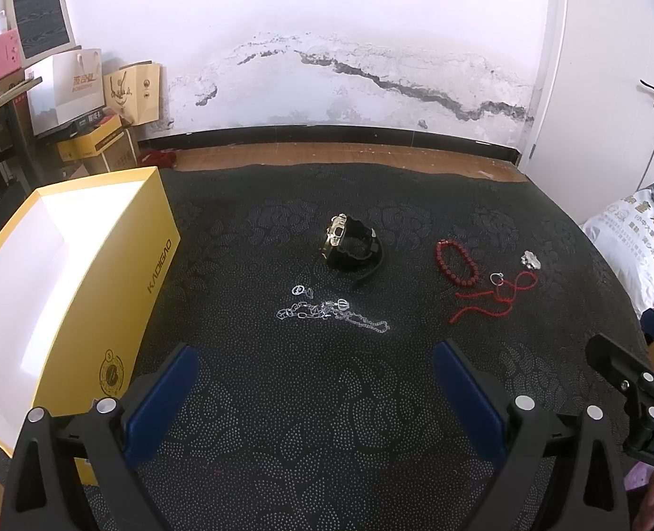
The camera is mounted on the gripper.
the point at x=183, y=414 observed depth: 20.0 centimetres
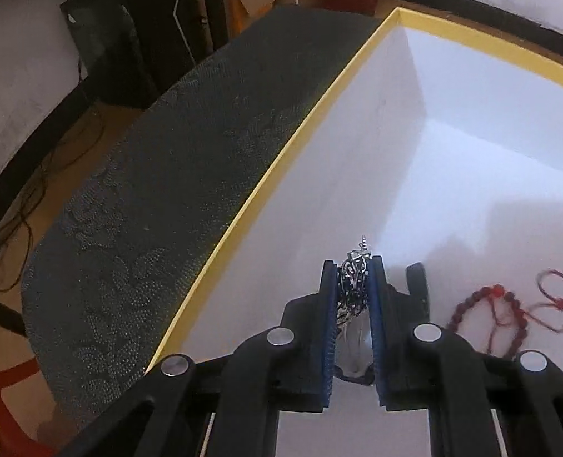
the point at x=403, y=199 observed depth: 25.4 centimetres
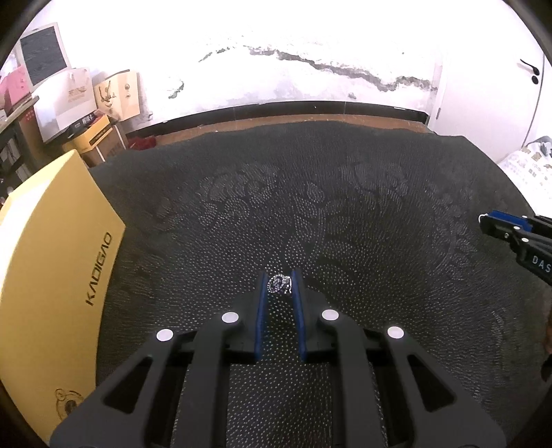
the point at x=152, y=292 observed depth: 15.0 centimetres
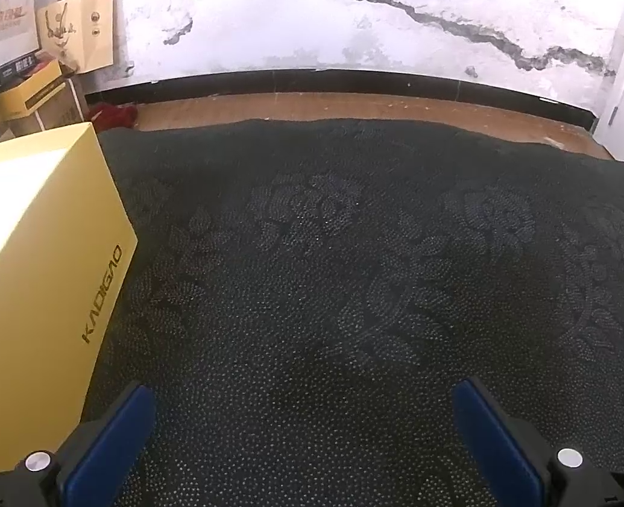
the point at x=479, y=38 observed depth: 125.4 centimetres
